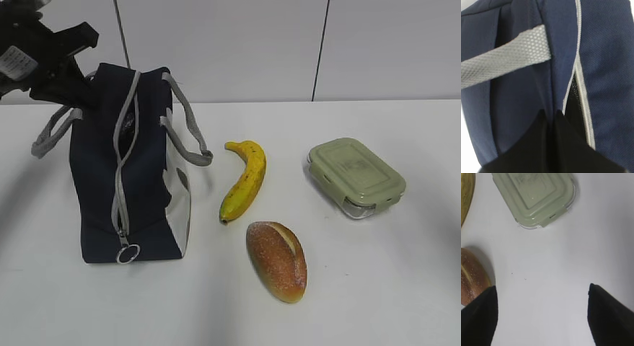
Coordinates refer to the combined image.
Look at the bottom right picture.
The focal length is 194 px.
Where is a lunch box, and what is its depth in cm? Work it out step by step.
Location: (533, 195)
Endpoints: (504, 199), (573, 199)
Size in pixels = 573 - 504 = 69 px
Actual size ~ 11.2 cm
Distance from the camera = focal length * actual size / size in pixels = 194 * 11.2 / 69 = 31.5 cm
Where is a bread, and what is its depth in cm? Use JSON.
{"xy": [464, 275], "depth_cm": 32.9}
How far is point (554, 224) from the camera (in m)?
0.346
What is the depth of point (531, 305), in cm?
34.4
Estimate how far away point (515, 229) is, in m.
0.368
